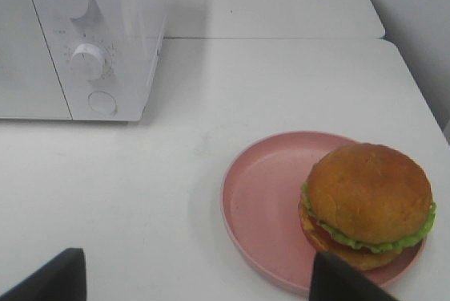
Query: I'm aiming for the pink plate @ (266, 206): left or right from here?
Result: right
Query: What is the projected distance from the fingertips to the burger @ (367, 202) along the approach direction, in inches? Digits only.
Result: 7.8
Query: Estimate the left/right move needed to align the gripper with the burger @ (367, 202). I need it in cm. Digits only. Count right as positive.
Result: 14.2
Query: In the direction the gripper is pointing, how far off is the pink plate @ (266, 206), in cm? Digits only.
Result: 29.3
